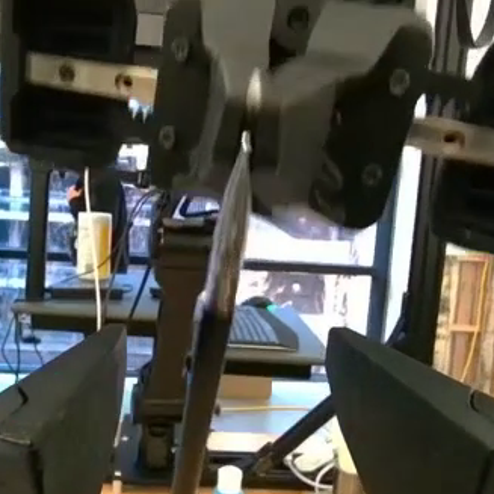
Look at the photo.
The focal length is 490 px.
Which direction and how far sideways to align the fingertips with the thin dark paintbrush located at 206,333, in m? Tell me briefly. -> Something like 0.005 m left.
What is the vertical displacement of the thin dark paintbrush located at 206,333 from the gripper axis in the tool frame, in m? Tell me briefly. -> Target offset 0.009 m up.
